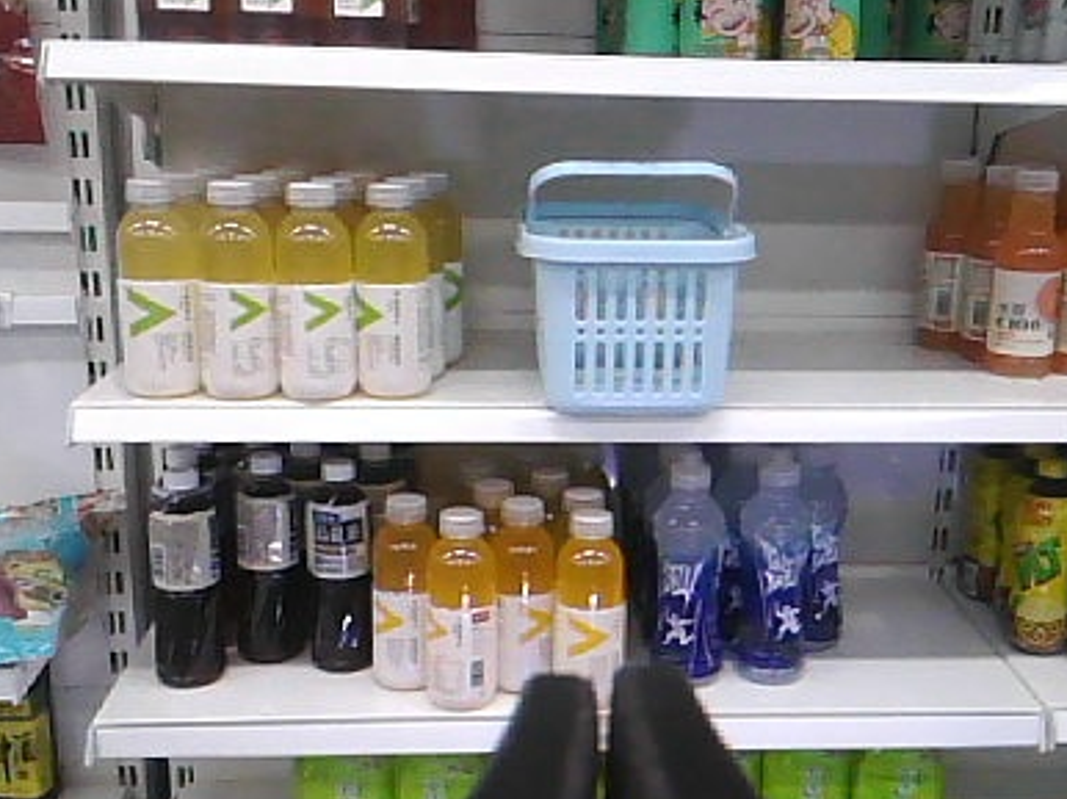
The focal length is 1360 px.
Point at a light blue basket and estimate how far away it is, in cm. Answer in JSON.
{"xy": [639, 277], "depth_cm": 95.0}
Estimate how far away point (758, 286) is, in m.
1.31
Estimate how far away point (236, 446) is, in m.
1.13
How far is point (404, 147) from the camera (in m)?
1.24
